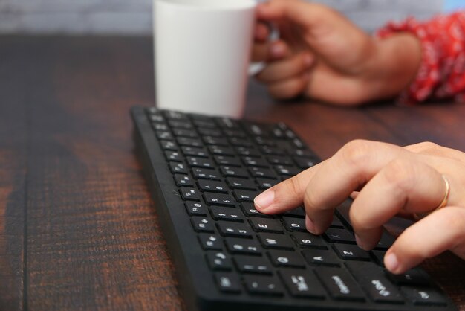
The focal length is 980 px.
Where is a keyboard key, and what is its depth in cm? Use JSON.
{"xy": [375, 282], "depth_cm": 35.9}
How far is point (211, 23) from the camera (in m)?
0.53
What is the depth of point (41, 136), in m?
0.52
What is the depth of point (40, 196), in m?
0.44
